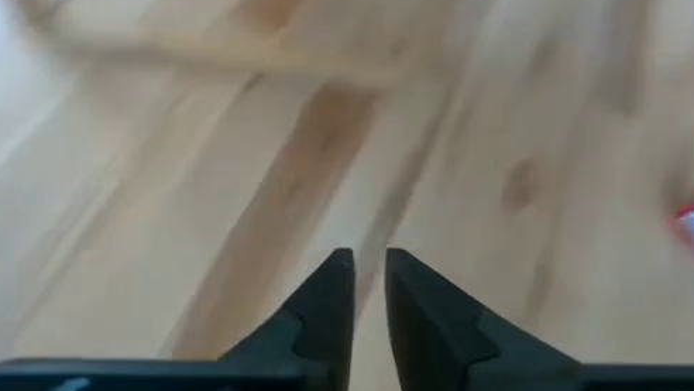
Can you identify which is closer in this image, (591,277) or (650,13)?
(591,277)

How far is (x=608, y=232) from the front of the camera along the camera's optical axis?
304 millimetres

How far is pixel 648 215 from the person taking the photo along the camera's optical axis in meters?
0.31

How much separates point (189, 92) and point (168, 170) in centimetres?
5.6

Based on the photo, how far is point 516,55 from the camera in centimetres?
34.9

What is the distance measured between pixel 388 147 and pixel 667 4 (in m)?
0.30

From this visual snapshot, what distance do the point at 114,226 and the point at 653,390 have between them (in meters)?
0.26

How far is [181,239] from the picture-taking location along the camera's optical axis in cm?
25.4

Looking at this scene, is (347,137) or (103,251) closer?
(103,251)

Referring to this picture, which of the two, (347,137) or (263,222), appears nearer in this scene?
(263,222)

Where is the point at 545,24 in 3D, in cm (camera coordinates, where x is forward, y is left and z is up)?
(36.7, -15.8, 13.6)

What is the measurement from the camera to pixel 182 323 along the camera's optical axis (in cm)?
23.8

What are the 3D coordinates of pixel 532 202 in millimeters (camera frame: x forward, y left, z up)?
(303, -121, -5)

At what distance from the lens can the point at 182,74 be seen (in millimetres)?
294

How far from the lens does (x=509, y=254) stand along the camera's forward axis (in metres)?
0.28

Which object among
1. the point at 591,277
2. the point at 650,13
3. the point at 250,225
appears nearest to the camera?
the point at 250,225

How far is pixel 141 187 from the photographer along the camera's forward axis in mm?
261

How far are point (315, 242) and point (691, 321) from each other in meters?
0.24

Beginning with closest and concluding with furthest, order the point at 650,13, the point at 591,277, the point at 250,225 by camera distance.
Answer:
the point at 250,225 < the point at 591,277 < the point at 650,13

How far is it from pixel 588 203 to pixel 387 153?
14.0cm

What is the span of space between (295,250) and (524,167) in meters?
0.17

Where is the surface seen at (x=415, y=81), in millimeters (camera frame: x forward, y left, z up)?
(323, -48, 81)

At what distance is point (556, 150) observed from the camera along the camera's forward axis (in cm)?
32.2
